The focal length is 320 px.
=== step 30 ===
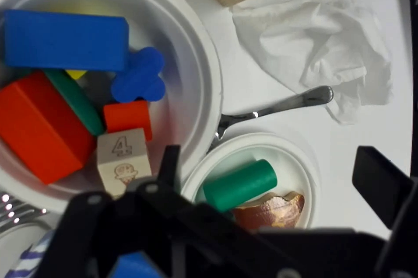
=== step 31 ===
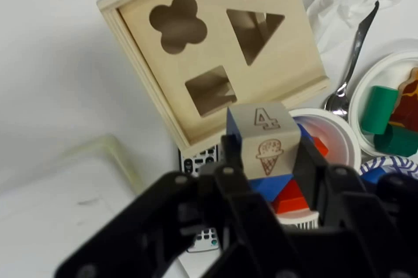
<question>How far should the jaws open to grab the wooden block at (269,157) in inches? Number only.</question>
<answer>1.2</answer>
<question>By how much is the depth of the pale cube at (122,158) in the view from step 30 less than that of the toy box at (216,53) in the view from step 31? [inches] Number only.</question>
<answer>2.8</answer>
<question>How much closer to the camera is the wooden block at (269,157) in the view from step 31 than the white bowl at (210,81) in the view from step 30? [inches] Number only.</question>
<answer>2.3</answer>
